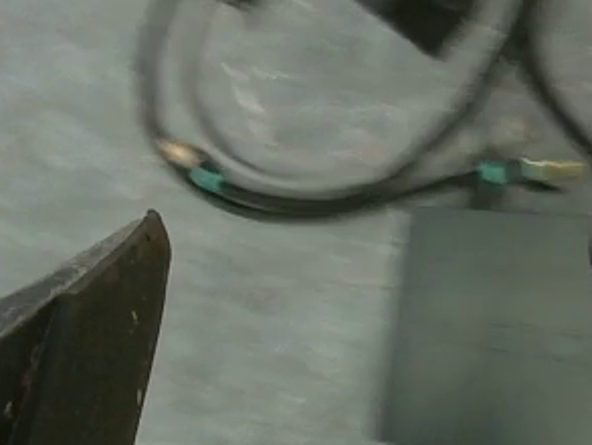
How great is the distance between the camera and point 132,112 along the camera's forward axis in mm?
511

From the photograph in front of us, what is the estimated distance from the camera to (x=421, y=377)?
0.329 m

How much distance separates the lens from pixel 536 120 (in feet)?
1.118

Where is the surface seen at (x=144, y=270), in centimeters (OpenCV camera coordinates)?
(-2.5, 0.8, 14.0)

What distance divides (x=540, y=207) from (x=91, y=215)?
294 mm

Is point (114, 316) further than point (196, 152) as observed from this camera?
No

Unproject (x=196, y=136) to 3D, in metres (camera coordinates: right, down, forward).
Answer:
(-0.057, -0.051, 0.471)

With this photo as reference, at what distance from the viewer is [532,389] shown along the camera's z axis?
0.981ft

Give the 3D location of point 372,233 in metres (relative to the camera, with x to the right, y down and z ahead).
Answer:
(0.038, 0.005, 0.384)

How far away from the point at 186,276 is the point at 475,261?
18.8cm

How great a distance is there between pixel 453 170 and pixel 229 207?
0.133m

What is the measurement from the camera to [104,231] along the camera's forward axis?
0.505 m

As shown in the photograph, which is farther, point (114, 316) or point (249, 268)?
point (249, 268)

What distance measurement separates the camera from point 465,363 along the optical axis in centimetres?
31.7

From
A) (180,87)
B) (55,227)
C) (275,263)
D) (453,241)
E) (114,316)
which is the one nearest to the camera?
(114,316)

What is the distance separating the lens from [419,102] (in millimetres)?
380

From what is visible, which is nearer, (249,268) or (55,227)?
(249,268)

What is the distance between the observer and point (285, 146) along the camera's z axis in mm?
427

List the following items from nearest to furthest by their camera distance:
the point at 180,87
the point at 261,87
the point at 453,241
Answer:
the point at 453,241, the point at 261,87, the point at 180,87

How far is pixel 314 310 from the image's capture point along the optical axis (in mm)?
397

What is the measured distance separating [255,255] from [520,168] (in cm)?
15.4

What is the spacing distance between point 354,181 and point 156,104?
0.532 ft

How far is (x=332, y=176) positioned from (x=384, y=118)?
4.1 cm
